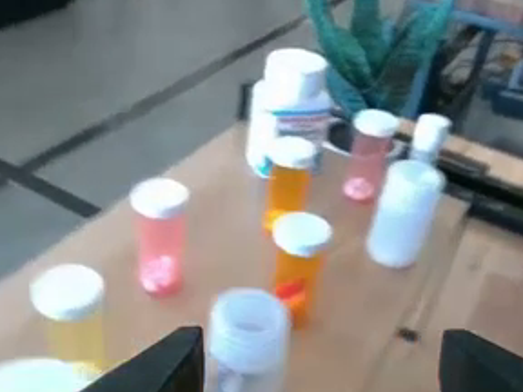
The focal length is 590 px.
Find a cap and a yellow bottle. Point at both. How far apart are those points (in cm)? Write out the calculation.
Cap: at (160, 195), depth ≈ 29.9 cm
Yellow bottle: at (68, 289), depth ≈ 23.9 cm
Offset across the image ≈ 5.1 cm
Depth offset = 29.9 - 23.9 = 6.0 cm
Straight-line distance = √(offset across the image² + depth offset²) = √(5.1² + 6.0²) = 7.9 cm
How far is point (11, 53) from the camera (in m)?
2.909
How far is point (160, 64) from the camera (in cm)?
300.4
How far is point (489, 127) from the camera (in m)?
2.550
